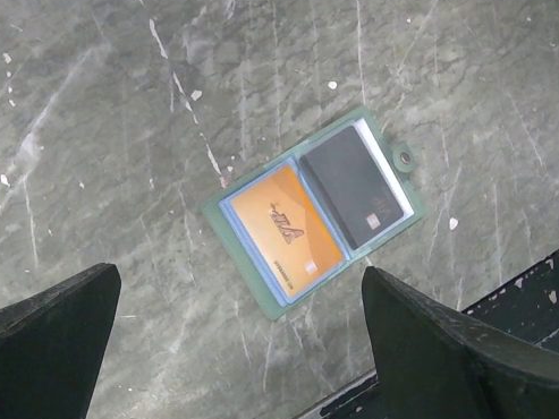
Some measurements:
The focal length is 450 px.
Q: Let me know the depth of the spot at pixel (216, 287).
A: About 32.6 cm from the camera.
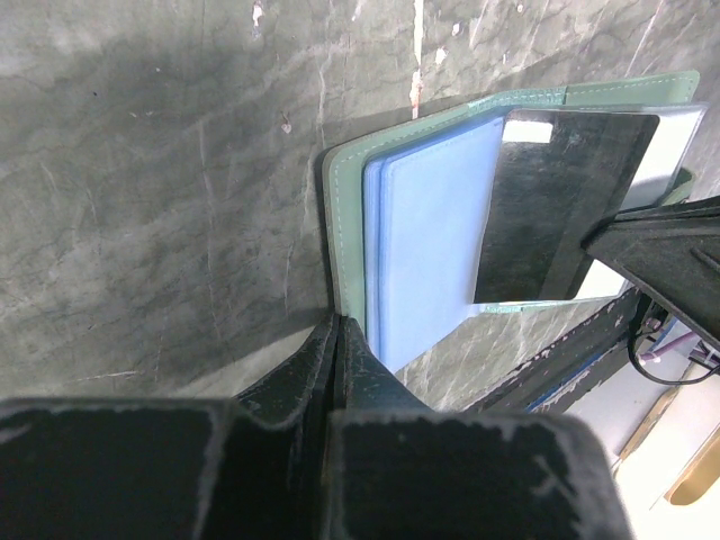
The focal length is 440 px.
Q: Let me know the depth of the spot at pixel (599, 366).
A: About 38.6 cm from the camera.
